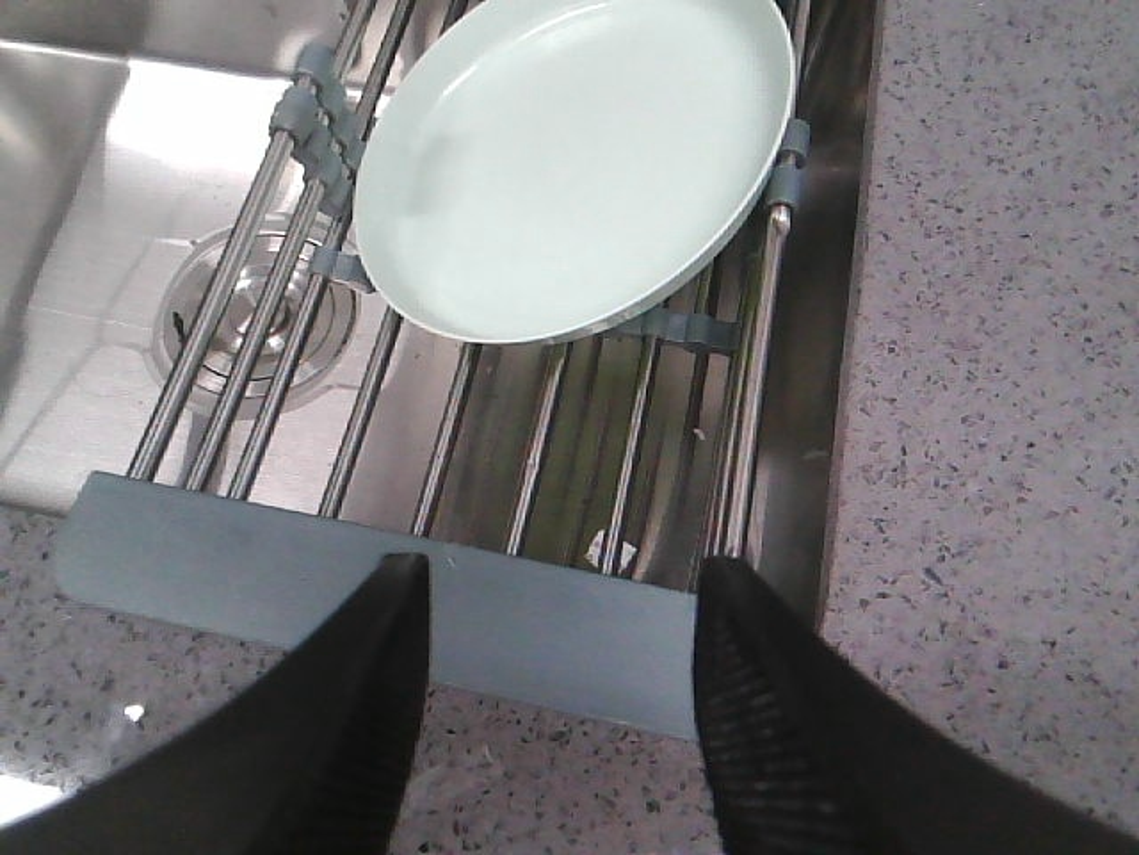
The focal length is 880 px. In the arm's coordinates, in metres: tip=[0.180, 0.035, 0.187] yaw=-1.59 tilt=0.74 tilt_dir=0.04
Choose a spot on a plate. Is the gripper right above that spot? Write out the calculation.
Plate: pixel (570, 161)
Where the gripper would land: (577, 666)
Offset right in the picture ≈ -0.005 m
Offset up in the picture ≈ 0.207 m
Picture right, in the arm's axes = (cos(yaw), sin(yaw)) = (cos(-1.59), sin(-1.59)) = (-0.019, -1.000)
Picture up, in the arm's axes = (-sin(yaw), cos(yaw)) = (1.000, -0.019)
Move = offset right × picture right + offset up × picture up = -0.005 × (-0.019, -1.000) + 0.207 × (1.000, -0.019) = (0.207, 0.001) m
New position = tip + move = (0.180, 0.035) + (0.207, 0.001) = (0.387, 0.036) m
Distance to move = √(0.207² + 0.001²) = 0.207 m
Lined up (within 0.02 m)? 0.207 ≥ 0.02, so no
